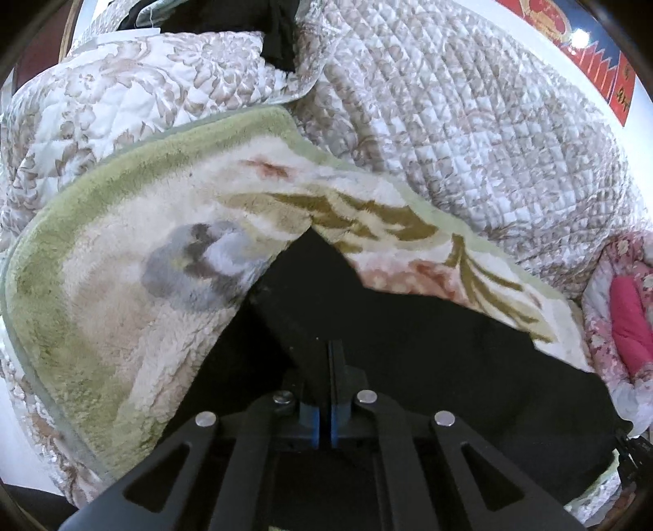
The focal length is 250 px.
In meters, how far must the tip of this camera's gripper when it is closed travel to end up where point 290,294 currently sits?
0.044

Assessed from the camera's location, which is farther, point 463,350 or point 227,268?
point 463,350

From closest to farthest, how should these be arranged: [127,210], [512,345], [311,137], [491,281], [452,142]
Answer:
[127,210], [512,345], [491,281], [452,142], [311,137]

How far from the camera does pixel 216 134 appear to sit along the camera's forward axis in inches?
8.78

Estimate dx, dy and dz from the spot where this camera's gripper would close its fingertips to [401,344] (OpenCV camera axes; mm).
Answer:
(58, 12, 44)

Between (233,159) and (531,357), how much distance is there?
1.369 ft

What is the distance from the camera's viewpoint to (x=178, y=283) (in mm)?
140

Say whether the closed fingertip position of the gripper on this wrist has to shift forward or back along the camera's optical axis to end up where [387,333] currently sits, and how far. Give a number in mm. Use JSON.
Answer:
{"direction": "forward", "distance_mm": 46}

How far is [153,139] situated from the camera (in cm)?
16.2

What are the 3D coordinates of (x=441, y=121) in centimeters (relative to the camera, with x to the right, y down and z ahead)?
(21.5, -28.9, 35.1)

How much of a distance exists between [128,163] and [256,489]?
222 mm

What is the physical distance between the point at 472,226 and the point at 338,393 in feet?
1.560

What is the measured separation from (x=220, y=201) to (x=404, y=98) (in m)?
0.374

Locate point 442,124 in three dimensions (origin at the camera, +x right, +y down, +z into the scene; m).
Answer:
(0.217, -0.283, 0.354)

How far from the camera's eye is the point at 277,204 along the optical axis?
8.58 inches

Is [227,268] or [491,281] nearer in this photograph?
[227,268]

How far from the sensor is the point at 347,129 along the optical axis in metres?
0.390

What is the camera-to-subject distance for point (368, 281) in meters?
0.242

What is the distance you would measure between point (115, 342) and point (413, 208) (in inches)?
15.50

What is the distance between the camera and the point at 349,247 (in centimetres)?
23.9

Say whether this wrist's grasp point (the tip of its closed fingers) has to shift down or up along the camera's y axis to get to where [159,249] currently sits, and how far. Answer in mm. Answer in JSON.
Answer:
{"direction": "up", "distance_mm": 58}

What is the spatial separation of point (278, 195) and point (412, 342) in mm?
176

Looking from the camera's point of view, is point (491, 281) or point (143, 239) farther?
point (491, 281)

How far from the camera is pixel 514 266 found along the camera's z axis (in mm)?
392

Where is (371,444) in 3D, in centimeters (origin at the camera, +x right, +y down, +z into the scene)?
(1.5, 5.0, 6.4)

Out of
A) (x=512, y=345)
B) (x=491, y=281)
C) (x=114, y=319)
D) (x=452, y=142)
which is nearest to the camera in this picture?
(x=114, y=319)

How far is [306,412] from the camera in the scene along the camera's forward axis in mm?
73
